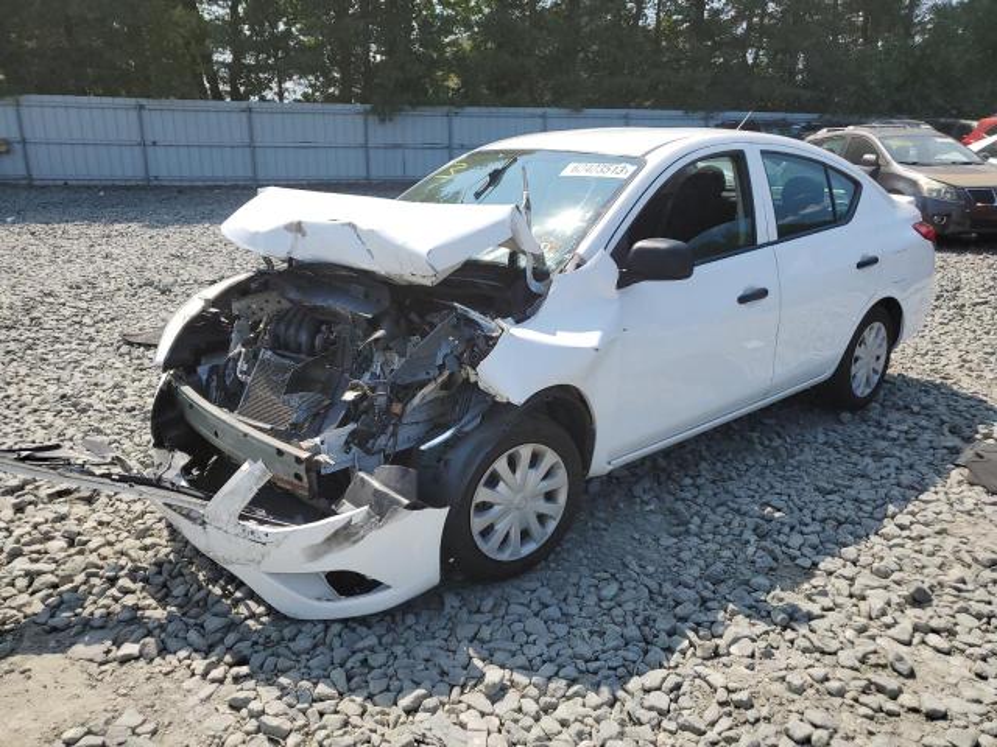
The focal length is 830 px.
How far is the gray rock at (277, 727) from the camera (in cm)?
274.4
